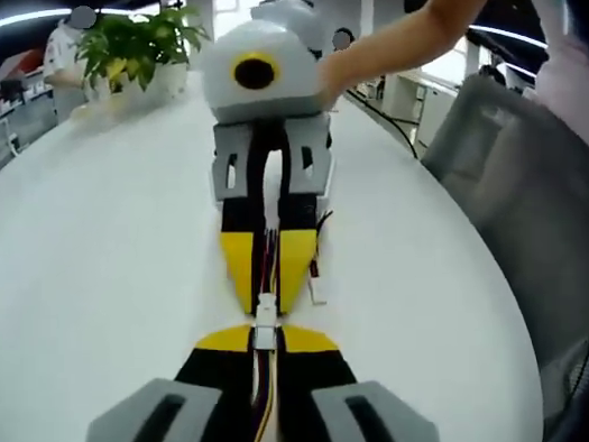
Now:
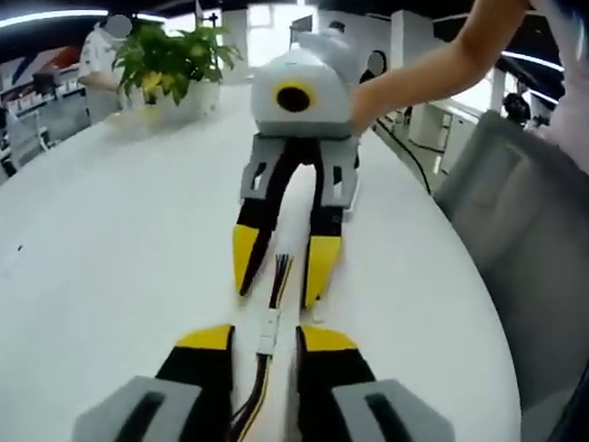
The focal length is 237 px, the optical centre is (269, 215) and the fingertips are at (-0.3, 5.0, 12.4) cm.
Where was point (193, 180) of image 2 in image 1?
[162, 163]
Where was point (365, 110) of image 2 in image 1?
[334, 81]
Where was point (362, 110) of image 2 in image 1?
[331, 81]
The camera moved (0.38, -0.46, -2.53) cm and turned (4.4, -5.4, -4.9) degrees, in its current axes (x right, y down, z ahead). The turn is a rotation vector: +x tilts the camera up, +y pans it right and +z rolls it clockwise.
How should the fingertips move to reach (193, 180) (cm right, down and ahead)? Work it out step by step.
Same point in image 1: (162, 163)
Lens distortion: small
Corrected for the turn = (162, 163) rotated by (-4.4, 5.4, 4.9) degrees = (193, 176)
Shift in y = 176 - 180 = -4 px, too small to triangulate
Depth ≈ 33.5 cm
Right of the camera ≈ -11.2 cm
Down from the camera ≈ -5.3 cm
From the fingertips = (right, down, depth) - fingertips = (-11.2, -5.3, 33.5) - (-0.3, 5.0, 12.4) = (-10.9, -10.3, 21.1) cm
Between the fingers? no
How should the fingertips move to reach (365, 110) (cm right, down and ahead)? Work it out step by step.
Same point in image 1: (334, 81)
Lens distortion: too large to triangulate
Depth ≈ 22.1 cm
Right of the camera ≈ 10.3 cm
Down from the camera ≈ -11.3 cm
From the fingertips = (right, down, depth) - fingertips = (10.3, -11.3, 22.1) - (-0.3, 5.0, 12.4) = (10.6, -16.3, 9.7) cm
Between the fingers? no
